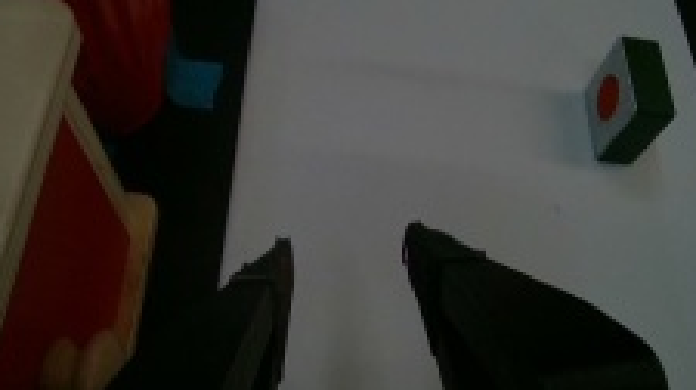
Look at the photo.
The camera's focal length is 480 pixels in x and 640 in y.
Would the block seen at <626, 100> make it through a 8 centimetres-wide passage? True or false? true
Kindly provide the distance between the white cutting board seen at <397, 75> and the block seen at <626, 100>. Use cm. ~11.1 centimetres
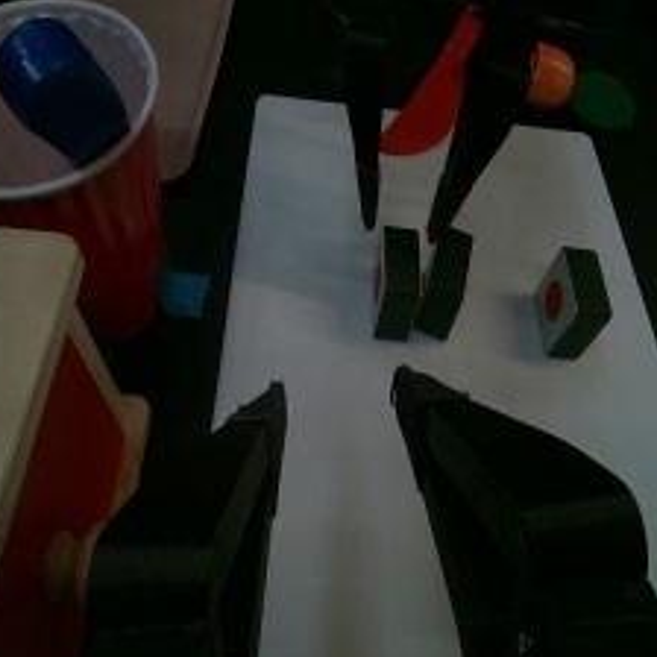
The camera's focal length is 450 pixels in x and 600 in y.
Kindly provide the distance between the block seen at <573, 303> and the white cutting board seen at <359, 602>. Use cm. ~15.8 centimetres
